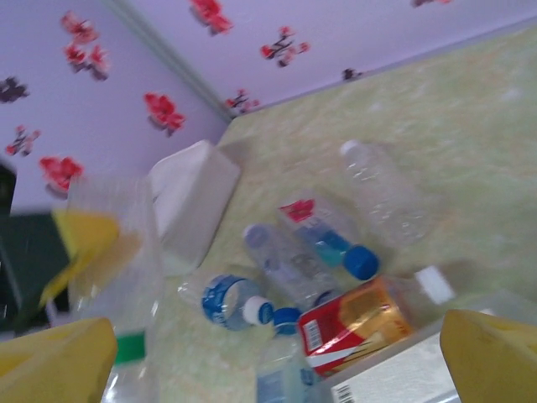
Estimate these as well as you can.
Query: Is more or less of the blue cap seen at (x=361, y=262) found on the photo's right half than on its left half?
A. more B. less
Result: A.
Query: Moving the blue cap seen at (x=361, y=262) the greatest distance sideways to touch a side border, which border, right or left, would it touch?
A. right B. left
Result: B.
